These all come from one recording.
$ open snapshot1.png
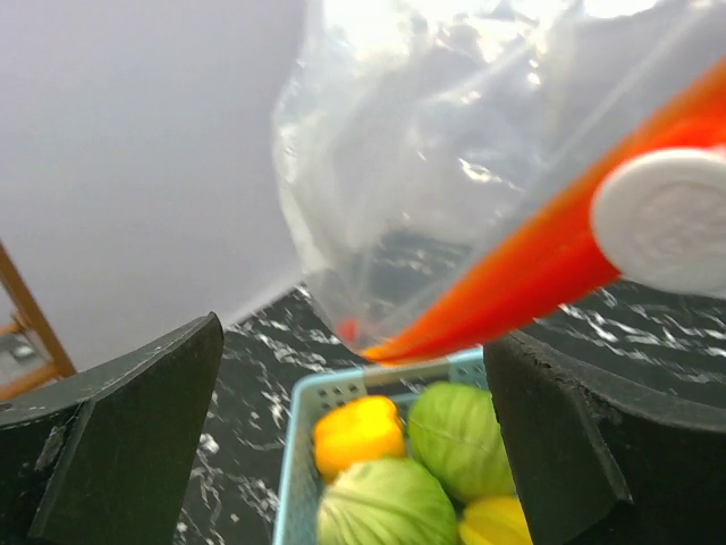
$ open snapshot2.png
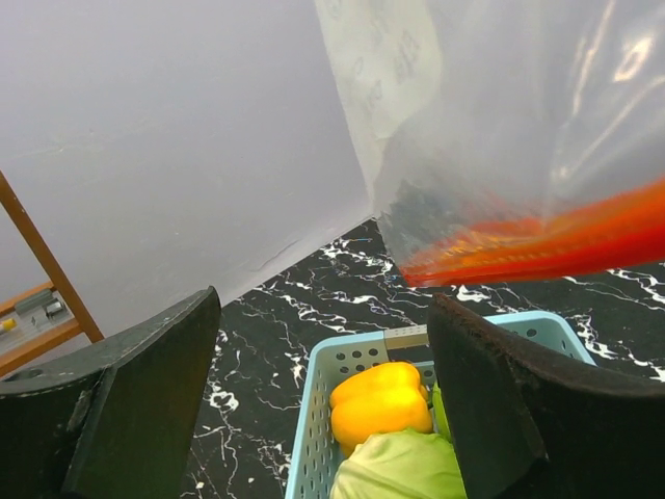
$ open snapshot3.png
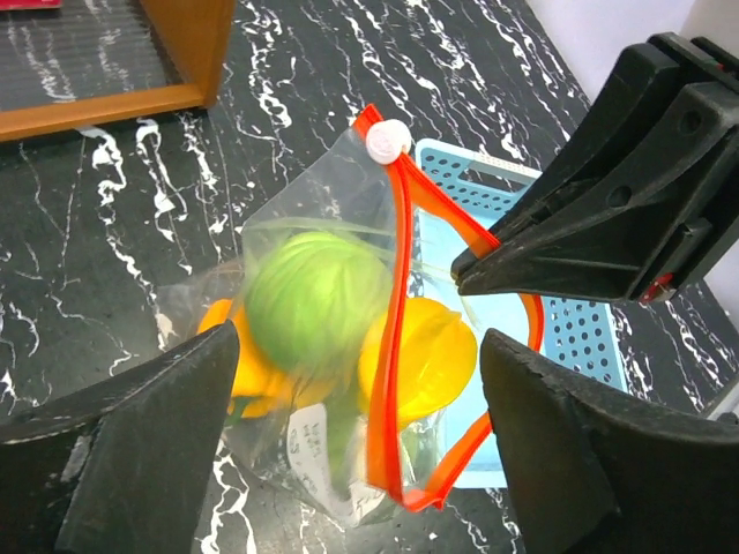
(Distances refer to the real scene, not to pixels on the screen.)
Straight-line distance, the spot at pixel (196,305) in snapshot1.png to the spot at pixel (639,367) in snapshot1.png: 22.9 inches.
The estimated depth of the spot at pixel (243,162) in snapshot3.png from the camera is 16.8 inches.
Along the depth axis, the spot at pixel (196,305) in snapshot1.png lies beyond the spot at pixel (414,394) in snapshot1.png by 9.7 inches.
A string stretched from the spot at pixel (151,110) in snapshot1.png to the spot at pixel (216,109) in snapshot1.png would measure 3.6 inches.
